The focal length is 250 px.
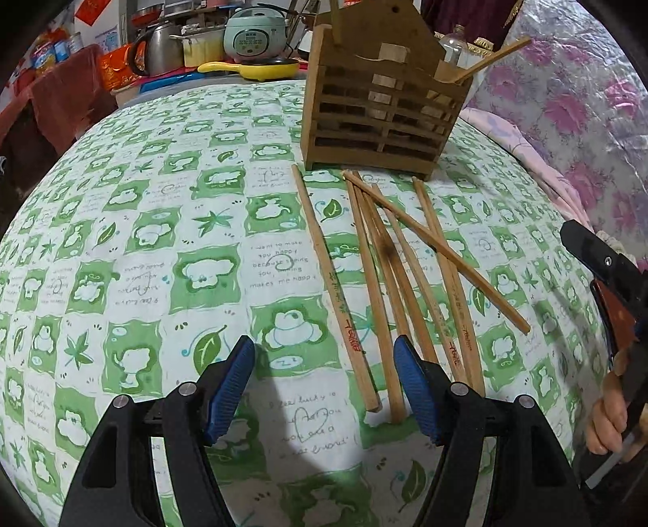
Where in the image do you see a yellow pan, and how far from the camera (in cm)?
(258, 68), 40.9 cm

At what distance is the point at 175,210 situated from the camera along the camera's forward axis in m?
0.163

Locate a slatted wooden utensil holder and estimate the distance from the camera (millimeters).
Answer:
(377, 106), 173 millimeters

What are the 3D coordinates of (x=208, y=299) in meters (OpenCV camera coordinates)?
(-0.066, 0.013, 0.130)

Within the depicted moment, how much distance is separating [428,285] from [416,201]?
0.319ft

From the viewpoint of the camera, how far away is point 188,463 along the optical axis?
0.042 metres

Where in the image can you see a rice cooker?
(255, 36)

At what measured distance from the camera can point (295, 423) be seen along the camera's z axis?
102mm

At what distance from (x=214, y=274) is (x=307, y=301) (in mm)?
58

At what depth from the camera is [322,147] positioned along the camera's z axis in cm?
20.1

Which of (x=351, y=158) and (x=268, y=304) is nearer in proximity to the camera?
(x=268, y=304)

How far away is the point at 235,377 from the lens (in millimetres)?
88

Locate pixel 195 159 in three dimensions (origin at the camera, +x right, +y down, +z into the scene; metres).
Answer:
(-0.130, -0.116, 0.204)

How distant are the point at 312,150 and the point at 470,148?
0.335m

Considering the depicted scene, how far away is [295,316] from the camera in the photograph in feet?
0.441

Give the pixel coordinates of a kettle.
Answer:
(158,48)

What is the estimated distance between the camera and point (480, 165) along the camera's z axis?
1.029 ft

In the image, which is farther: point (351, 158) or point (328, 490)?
point (351, 158)

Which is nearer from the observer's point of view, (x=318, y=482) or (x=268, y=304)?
(x=318, y=482)

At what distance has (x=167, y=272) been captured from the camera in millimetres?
134

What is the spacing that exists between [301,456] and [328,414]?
0.025 m

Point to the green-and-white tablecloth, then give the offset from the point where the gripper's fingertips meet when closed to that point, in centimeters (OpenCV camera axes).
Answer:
(162,243), offset (-11.2, -5.7, 1.4)
